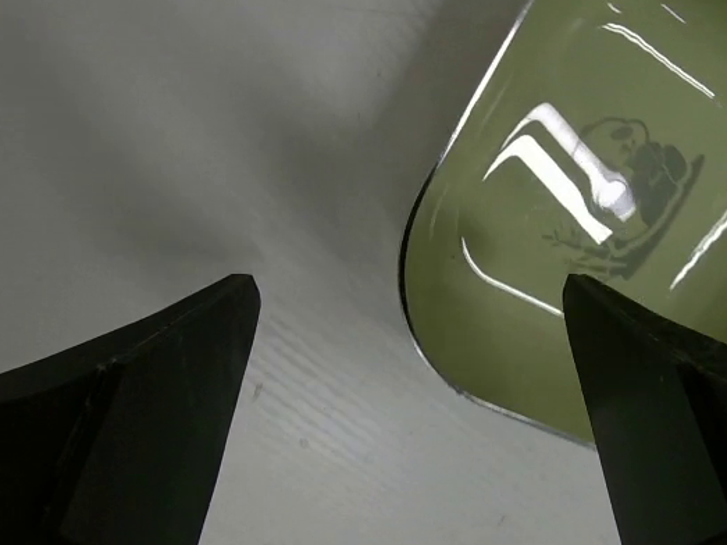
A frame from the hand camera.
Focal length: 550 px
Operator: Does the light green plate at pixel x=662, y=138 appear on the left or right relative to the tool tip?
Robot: right
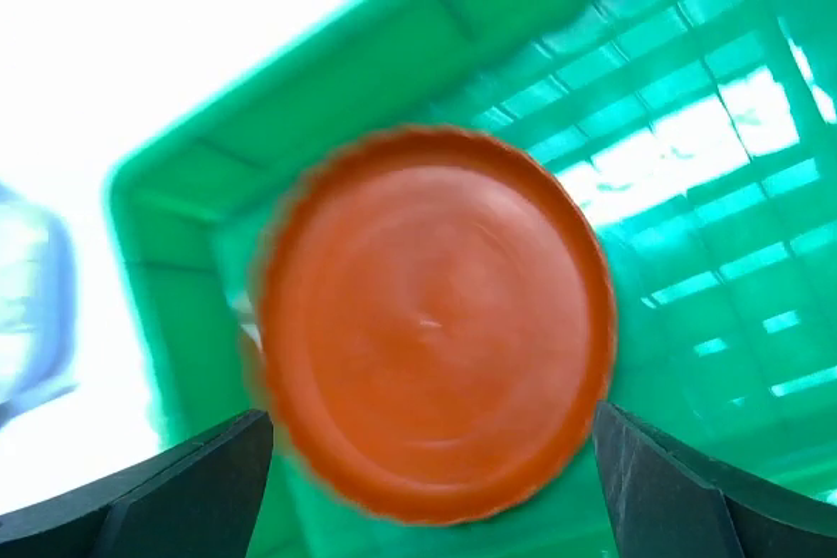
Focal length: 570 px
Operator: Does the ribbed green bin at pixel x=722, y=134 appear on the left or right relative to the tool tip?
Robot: right
